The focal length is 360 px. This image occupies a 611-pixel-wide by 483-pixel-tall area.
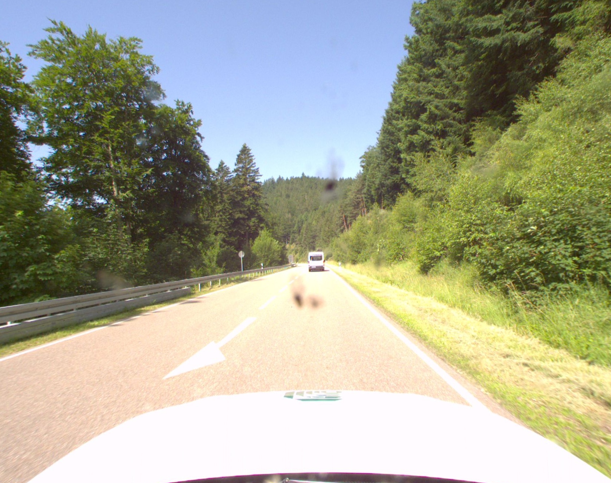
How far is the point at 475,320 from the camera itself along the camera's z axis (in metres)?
8.57

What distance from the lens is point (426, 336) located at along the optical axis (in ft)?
22.0

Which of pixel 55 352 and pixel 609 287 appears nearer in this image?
pixel 55 352

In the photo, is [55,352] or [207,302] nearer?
[55,352]

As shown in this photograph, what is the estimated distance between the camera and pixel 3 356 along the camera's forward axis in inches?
244

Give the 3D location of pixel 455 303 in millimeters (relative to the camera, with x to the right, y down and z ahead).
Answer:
(4597, 1889, 10774)

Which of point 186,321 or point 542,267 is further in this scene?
point 186,321

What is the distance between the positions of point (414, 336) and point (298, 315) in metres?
3.84

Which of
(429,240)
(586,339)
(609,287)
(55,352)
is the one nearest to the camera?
(586,339)

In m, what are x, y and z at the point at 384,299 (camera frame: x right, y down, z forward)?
(2.87, 2.11, 12.88)

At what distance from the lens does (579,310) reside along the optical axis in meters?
6.73

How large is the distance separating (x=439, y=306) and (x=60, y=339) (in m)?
9.84

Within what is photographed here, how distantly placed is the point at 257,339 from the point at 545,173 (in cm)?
1065

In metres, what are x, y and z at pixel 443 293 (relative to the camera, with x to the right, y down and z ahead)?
(4.50, 1.68, 11.55)

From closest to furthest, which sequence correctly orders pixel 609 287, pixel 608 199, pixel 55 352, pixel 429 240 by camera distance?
pixel 55 352, pixel 609 287, pixel 608 199, pixel 429 240

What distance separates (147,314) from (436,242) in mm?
14300

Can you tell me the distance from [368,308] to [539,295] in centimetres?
448

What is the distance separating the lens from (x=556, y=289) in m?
7.89

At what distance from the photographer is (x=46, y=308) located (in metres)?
8.36

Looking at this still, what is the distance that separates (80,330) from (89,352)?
2.74 meters

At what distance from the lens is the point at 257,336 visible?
23.5 feet

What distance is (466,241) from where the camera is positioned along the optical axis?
46.3 feet

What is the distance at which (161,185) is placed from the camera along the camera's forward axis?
4165 cm
